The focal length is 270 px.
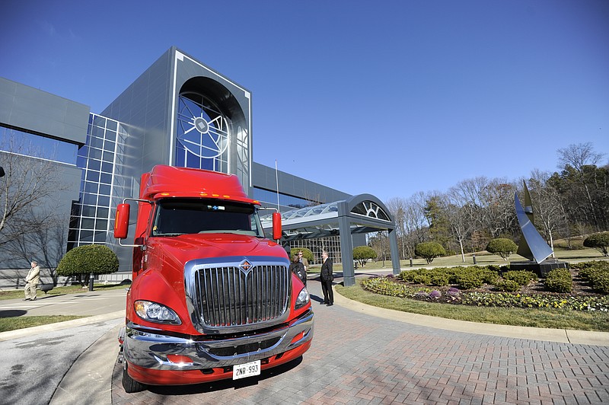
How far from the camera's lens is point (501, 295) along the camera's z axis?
8273 millimetres

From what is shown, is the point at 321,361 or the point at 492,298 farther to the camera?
the point at 492,298

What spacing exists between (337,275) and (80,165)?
24903 millimetres

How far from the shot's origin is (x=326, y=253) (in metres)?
10.7

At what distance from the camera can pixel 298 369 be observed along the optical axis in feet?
13.6

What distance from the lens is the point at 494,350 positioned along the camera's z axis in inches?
184

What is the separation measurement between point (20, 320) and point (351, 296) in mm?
10670

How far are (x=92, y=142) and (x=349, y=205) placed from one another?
25.6 m

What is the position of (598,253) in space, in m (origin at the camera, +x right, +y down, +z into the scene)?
(30.01, 5.24, 27.75)

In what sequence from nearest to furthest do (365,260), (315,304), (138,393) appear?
(138,393)
(315,304)
(365,260)

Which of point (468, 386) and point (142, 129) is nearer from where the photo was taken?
point (468, 386)

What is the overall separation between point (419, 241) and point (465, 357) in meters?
55.4

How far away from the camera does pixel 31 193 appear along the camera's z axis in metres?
18.0

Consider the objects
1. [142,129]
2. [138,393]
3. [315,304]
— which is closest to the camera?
[138,393]

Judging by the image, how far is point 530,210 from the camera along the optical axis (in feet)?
42.6

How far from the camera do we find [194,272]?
2.90m

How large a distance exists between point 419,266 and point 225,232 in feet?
100

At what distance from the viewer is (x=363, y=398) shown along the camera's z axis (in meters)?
3.21

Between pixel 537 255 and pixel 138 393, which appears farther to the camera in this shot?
pixel 537 255

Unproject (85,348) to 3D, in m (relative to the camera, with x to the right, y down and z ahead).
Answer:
(-4.62, 3.08, 5.75)

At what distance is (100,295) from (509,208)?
6363 cm

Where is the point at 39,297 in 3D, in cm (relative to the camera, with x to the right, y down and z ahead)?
(-1490, 534, 1532)

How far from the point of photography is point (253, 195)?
117 ft
